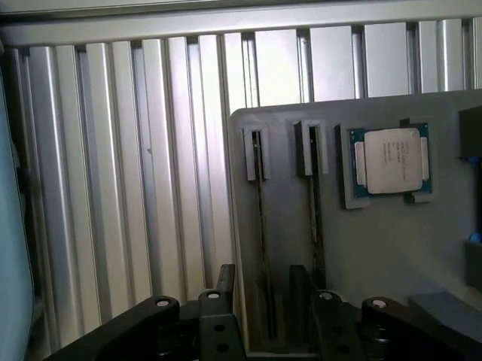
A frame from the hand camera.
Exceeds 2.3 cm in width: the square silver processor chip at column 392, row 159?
Yes.

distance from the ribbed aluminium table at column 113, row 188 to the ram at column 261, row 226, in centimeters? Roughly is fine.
11 cm.

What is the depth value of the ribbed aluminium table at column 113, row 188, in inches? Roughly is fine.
9 in.

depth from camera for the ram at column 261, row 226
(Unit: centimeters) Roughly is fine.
21 cm.

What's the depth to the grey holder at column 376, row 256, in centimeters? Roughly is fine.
21 cm.

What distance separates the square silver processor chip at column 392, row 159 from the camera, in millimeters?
195 mm.

